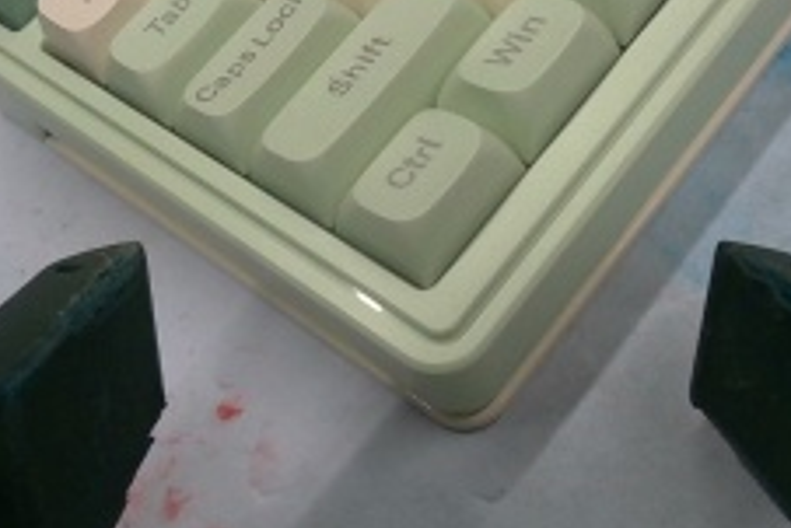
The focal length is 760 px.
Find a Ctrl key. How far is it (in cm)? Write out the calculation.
Pixel: (442, 173)
Edges: (377, 256), (478, 131)
Span in the image = √((478 − 377)² + (256 − 131)²) = 161 px
Real span ≈ 2.1 cm
Depth = focal length × real span ÷ span in the image = 760 × 2.1 ÷ 161 = 9.9 cm
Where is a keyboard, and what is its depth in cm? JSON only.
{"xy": [407, 106], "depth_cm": 11.1}
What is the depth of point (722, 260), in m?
0.091
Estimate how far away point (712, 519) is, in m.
0.100
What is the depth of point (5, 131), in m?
0.181
